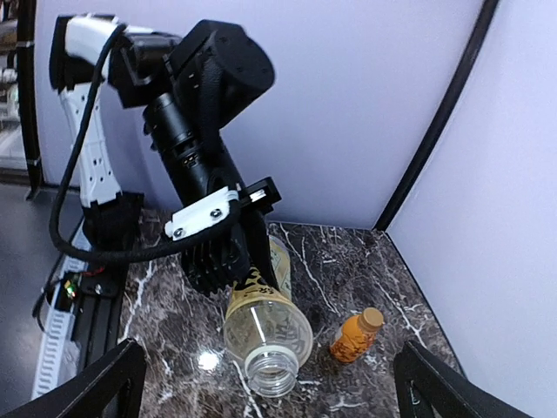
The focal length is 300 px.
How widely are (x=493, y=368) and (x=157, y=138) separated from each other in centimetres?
75.2

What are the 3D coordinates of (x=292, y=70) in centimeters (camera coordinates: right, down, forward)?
(4.7, -29.1, 58.0)

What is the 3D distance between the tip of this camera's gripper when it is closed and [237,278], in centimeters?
6.7

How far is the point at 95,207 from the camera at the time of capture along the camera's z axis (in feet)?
1.356

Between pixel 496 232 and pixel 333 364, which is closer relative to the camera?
pixel 333 364

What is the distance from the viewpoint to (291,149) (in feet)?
2.295

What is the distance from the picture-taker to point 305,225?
31.22 inches

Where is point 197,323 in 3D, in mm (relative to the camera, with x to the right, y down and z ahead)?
(-127, 197, 483)

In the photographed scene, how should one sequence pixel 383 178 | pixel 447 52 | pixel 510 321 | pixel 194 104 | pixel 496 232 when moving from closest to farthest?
pixel 194 104 → pixel 510 321 → pixel 496 232 → pixel 447 52 → pixel 383 178

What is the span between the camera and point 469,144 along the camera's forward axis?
62.9 centimetres

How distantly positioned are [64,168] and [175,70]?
599mm

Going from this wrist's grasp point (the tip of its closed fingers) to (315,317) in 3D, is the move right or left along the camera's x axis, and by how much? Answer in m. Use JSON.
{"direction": "right", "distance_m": 0.089}

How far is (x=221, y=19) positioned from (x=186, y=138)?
0.402 meters

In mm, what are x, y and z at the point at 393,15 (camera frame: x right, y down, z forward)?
(273, -429, 524)

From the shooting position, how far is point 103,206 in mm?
426

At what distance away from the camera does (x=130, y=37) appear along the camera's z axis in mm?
208

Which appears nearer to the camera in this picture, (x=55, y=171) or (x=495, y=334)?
(x=495, y=334)

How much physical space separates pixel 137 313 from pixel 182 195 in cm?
33.2

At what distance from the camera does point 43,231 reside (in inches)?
20.07

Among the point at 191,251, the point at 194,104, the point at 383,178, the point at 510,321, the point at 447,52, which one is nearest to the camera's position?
the point at 191,251

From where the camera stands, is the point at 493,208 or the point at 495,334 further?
the point at 493,208

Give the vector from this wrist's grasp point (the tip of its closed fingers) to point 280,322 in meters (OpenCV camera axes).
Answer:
(0.006, 0.018, 0.083)

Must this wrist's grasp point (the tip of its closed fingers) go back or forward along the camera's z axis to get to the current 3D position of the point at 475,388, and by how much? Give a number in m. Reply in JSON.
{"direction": "back", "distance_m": 0.037}

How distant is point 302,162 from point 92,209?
493 millimetres

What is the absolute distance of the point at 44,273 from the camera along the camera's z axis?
441 millimetres

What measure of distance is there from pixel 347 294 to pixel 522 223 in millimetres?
427

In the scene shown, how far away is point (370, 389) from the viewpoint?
1.494 ft
